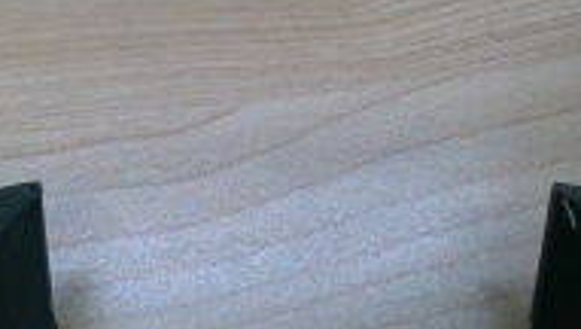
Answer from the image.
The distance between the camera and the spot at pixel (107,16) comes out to 13.2 centimetres.
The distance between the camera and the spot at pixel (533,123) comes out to 12.7 centimetres.
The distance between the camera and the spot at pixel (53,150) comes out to 11.5 centimetres.
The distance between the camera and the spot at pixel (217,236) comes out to 11.0 centimetres.
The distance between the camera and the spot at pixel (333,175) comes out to 11.8 centimetres.
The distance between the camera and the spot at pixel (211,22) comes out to 13.3 centimetres.
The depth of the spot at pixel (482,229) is 11.5 centimetres.
